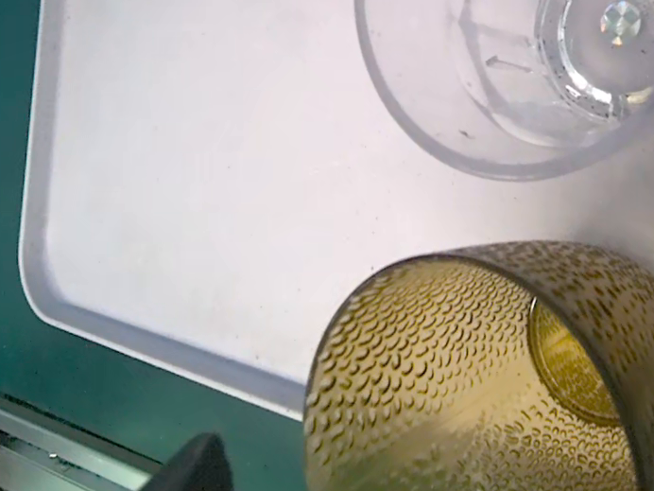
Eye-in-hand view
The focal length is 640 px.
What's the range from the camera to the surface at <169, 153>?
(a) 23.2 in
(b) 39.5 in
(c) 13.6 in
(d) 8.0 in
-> c
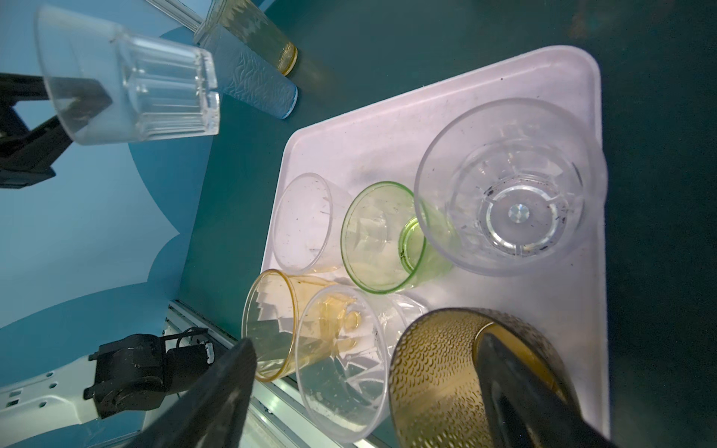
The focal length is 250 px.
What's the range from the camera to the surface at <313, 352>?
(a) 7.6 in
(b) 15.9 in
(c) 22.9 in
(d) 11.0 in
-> a
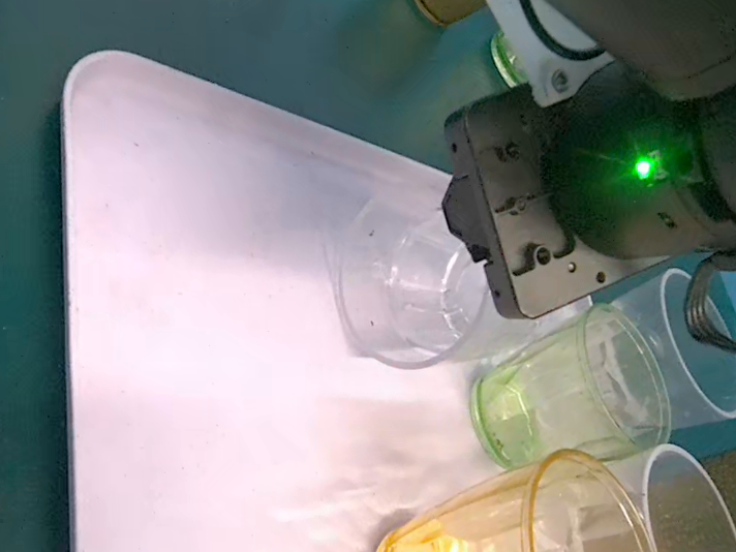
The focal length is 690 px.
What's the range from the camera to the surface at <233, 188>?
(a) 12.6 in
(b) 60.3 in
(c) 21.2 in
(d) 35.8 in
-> a
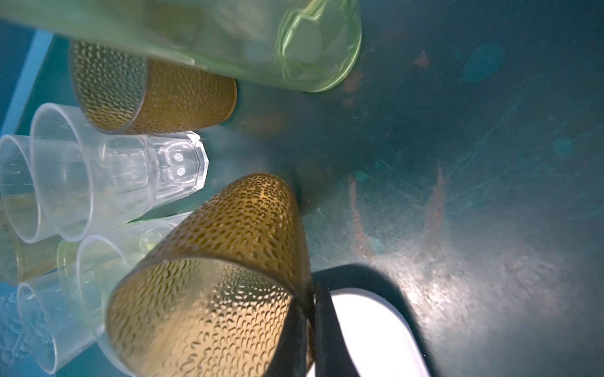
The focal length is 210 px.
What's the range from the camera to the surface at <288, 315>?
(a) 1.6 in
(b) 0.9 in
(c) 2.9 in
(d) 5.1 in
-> c
